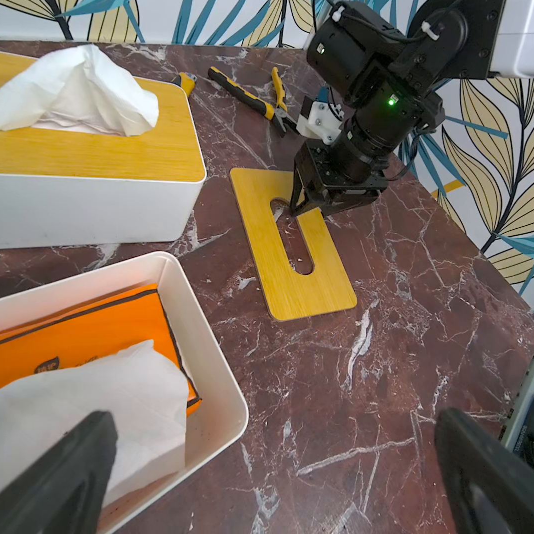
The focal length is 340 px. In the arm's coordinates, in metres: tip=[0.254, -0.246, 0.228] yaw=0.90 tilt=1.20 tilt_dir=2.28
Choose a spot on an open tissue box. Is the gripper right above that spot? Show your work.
Open tissue box: pixel (211, 345)
Going straight down, the gripper lands at: (173, 475)
Offset right in the image ≈ 0.011 m
Offset up in the image ≈ 0.069 m
Image right, in the arm's axes = (cos(yaw), sin(yaw)) = (cos(0.90), sin(0.90)) = (0.622, 0.783)
Image up, in the arm's axes = (-sin(yaw), cos(yaw)) = (-0.783, 0.622)
Move = offset right × image right + offset up × image up = 0.011 × (0.622, 0.783) + 0.069 × (-0.783, 0.622) = (-0.047, 0.052) m
Target = tip + move = (0.254, -0.246) + (-0.047, 0.052) = (0.207, -0.194) m
Length of the move = √((-0.047)² + 0.052²) = 0.070 m
Lined up (within 0.02 m)? 0.070 ≥ 0.02, so no
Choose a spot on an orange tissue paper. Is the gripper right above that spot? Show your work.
Orange tissue paper: pixel (4, 360)
Going straight down, the gripper lands at: (173, 475)
Offset right in the image ≈ -0.103 m
Offset up in the image ≈ 0.047 m
Image right, in the arm's axes = (cos(yaw), sin(yaw)) = (cos(0.90), sin(0.90)) = (0.622, 0.783)
Image up, in the arm's axes = (-sin(yaw), cos(yaw)) = (-0.783, 0.622)
Move = offset right × image right + offset up × image up = -0.103 × (0.622, 0.783) + 0.047 × (-0.783, 0.622) = (-0.101, -0.051) m
Target = tip + move = (0.254, -0.246) + (-0.101, -0.051) = (0.153, -0.297) m
Length of the move = √((-0.101)² + (-0.051)²) = 0.113 m
Lined up (within 0.02 m)? 0.113 ≥ 0.02, so no
